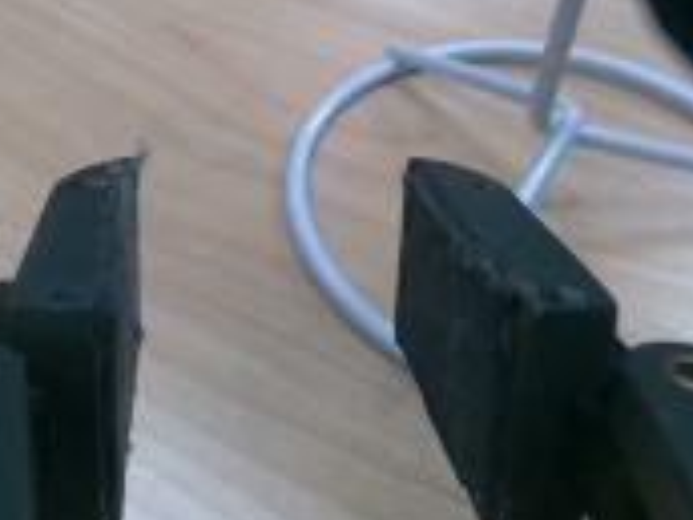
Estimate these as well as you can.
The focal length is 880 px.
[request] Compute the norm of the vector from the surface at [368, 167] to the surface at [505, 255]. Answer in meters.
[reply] 0.165
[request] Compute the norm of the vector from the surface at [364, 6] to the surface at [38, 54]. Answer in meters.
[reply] 0.111
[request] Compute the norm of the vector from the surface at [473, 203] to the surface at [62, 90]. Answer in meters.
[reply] 0.194
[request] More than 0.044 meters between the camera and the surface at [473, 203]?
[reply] yes
